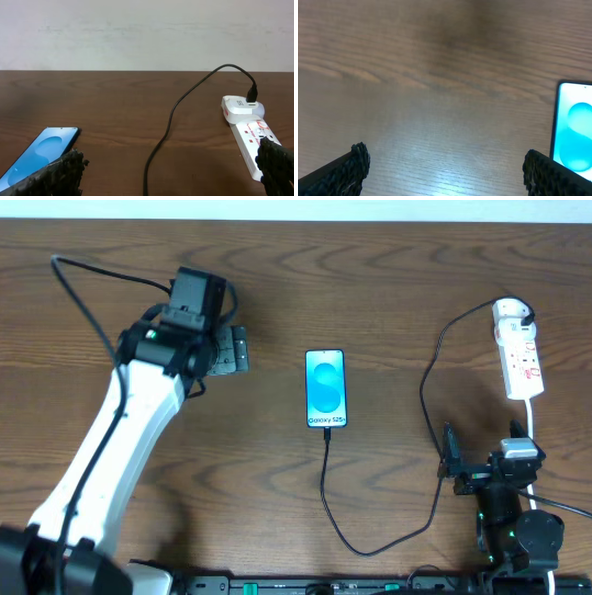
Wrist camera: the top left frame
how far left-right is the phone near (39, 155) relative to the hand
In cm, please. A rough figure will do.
21 cm left
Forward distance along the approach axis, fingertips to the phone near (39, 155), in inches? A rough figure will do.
about 6 in
